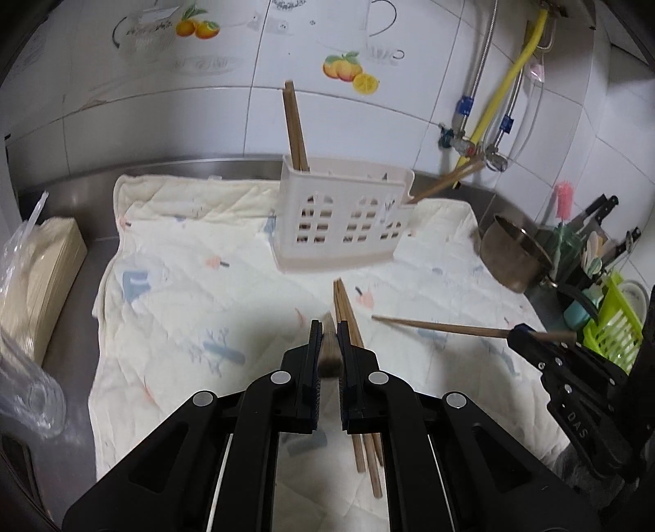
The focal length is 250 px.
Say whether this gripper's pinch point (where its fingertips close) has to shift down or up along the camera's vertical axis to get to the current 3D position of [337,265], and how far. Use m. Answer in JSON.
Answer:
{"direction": "up", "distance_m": 0.034}

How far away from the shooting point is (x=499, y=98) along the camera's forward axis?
344 millimetres

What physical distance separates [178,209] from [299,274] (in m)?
0.21

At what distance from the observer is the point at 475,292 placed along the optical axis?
15.65 inches

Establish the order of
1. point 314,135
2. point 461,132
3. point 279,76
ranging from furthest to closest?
point 461,132 → point 314,135 → point 279,76

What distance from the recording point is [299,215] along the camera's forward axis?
288 millimetres

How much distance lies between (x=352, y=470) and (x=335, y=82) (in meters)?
0.49

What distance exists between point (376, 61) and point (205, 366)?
479 millimetres

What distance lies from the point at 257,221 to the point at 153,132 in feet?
0.75

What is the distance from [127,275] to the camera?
0.24 meters

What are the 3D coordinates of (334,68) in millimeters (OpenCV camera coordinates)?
(7, -298, 298)

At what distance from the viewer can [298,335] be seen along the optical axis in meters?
0.27

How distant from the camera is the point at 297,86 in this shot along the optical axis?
30.5 centimetres

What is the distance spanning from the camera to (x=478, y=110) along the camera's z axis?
1.328 feet

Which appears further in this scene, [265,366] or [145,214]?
[145,214]

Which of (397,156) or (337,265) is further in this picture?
(397,156)

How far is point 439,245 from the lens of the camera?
0.49 meters

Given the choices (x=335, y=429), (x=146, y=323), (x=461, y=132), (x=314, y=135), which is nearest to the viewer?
(x=335, y=429)

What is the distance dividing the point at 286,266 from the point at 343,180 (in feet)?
0.46

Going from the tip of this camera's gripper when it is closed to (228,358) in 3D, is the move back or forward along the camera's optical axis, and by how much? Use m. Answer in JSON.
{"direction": "forward", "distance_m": 0.097}

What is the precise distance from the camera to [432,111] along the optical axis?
39.3 cm

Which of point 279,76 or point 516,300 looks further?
point 516,300

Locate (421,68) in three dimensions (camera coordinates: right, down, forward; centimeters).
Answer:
(16.1, -34.8, 32.4)

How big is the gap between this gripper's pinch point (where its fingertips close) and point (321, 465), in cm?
14.5

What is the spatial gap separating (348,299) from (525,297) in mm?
417

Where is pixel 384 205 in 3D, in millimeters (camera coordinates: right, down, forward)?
(70, -76, 314)

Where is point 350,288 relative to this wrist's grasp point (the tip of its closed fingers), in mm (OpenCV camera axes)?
(28, -2, 211)
